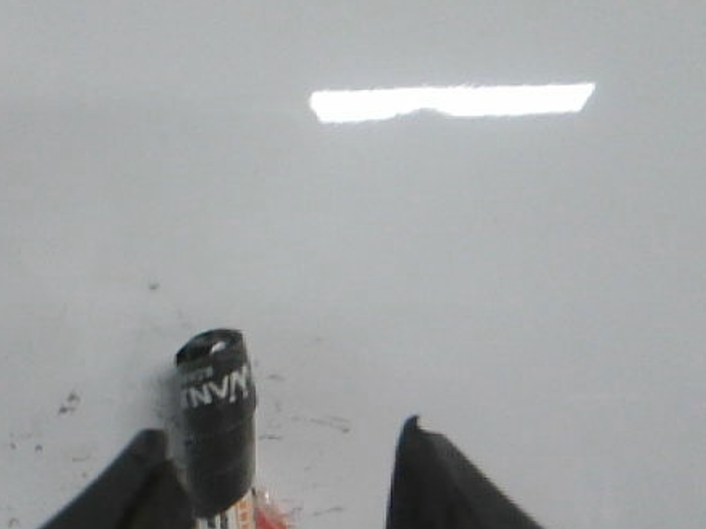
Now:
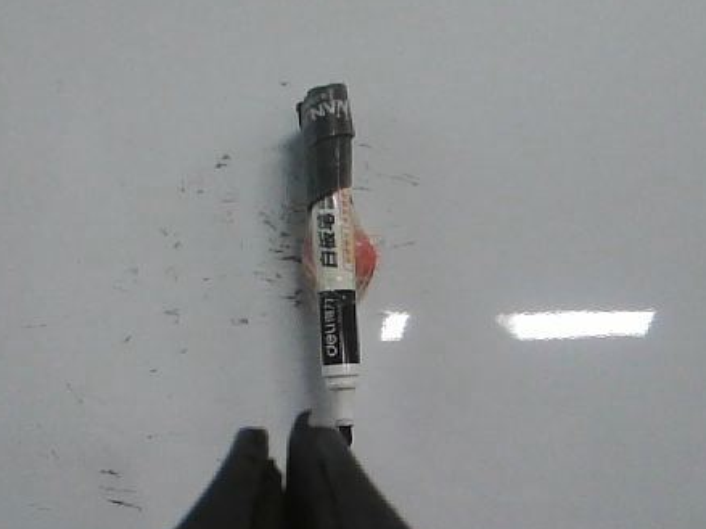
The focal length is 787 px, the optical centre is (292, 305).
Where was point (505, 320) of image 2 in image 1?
out of view
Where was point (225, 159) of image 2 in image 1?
[72, 401]
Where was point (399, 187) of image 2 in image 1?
[323, 435]
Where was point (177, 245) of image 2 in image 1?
[10, 521]
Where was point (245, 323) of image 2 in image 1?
out of view
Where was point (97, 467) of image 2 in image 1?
out of view
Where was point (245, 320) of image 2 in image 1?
out of view
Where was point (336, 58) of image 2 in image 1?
[232, 251]
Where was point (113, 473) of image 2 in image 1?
out of view
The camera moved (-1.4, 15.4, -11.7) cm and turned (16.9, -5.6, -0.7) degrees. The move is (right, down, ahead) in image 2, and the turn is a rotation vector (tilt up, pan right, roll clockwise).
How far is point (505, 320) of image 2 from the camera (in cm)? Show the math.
In image 1: out of view, so can't triangulate
Depth by eye ≈ 32.1 cm
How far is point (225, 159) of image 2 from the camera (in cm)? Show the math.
In image 1: (72, 401)
Lens distortion: small
Corrected for the turn = (72, 401) rotated by (-16.9, 5.6, 0.7) degrees = (136, 645)
Disparity in y = 645 − 159 = 486 px
Pixels from centre = 645 − 305 = 340 px
Depth = (focal length × move down − pixels from centre × move ahead) / disparity = (787 × 15.4 − 340 × (-11.7)) / 486 = (12119.8 − (-3978)) / 486 = 16097.8 / 486 = 33.1 cm
